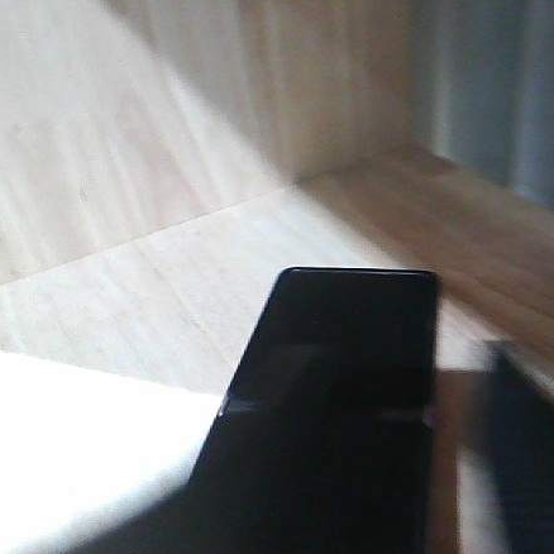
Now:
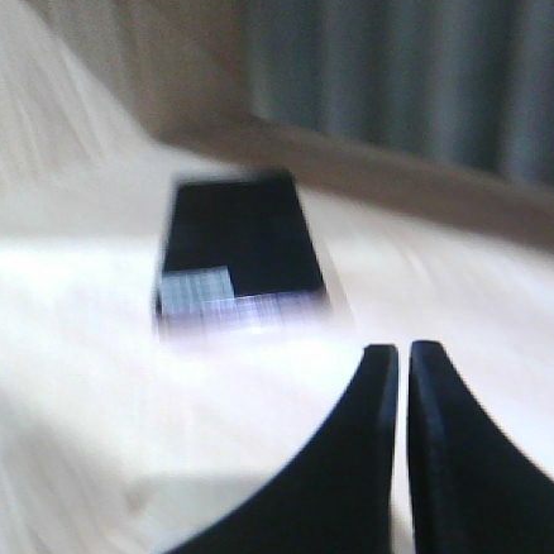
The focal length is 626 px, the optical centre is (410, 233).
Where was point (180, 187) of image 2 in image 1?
[285, 286]
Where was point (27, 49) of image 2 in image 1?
[117, 81]
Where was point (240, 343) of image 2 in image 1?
out of view
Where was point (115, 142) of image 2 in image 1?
[237, 188]
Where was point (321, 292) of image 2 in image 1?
out of view
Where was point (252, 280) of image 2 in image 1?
out of view
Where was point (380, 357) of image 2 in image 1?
on the gripper
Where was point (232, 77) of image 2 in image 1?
[399, 96]
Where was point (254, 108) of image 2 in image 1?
[425, 134]
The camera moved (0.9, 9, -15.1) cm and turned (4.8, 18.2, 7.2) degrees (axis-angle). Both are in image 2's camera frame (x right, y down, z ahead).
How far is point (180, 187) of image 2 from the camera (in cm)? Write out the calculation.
Match in image 1: (285, 286)
Lens distortion: small
With the camera's turn undone = (285, 286) rotated by (-4.8, -18.2, -7.2) degrees = (66, 381)
Shift in y = 381 - 187 = 194 px
Pixels from centre = 381 - 233 = 148 px
Depth = (focal length × move down - pixels from centre × move ahead) / shift = (626 × 9 - 148 × (-15.1)) / 194 = (5634 - (-2234.8)) / 194 = 7868.8 / 194 = 40.6 cm
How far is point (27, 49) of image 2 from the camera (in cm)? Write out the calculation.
Match in image 1: (117, 81)
Lens distortion: small
With the camera's turn undone = (117, 81) rotated by (-4.8, -18.2, -7.2) degrees = (-190, 166)
Shift in x = -190 - 27 = -217 px
Pixels from centre = -190 - 410 = -600 px
Depth = (focal length × move right - pixels from centre × move ahead) / shift = (626 × 0.9 - (-600) × (-15.1)) / (-217) = (563.4 - 9060) / (-217) = -8496.6 / (-217) = 39.2 cm
